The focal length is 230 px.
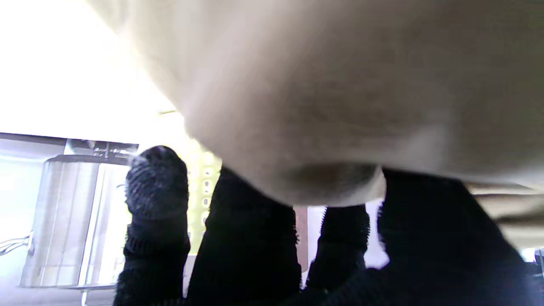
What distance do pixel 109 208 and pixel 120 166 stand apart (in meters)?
0.088

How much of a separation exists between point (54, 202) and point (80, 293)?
0.592 feet

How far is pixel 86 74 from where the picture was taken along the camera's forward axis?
8.38 inches

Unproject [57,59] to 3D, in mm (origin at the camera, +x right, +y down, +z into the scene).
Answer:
(-173, -81, 190)

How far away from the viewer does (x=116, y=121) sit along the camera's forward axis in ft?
1.128

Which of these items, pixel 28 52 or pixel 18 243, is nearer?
pixel 28 52

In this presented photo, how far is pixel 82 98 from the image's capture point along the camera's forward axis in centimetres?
26.7

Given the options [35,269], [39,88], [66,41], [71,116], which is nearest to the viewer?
[66,41]

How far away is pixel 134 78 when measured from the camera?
22.2 centimetres

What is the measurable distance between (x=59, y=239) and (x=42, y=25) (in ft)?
1.414

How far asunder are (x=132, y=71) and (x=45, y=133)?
0.333 meters

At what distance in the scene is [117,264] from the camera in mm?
452

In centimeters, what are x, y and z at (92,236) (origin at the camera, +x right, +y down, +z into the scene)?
(-33.6, 15.6, 44.7)

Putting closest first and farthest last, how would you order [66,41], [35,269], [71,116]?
[66,41] < [71,116] < [35,269]

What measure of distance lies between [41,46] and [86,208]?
381 millimetres

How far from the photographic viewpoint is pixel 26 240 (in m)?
0.403

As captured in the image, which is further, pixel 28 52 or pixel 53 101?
pixel 53 101

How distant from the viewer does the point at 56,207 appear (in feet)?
1.406

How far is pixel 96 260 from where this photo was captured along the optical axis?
1.444 ft

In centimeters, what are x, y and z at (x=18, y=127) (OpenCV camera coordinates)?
(-40.0, -4.7, 36.9)

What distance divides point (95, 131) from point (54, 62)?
239 mm

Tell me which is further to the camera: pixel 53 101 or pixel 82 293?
pixel 82 293

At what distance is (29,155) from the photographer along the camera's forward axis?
416 millimetres
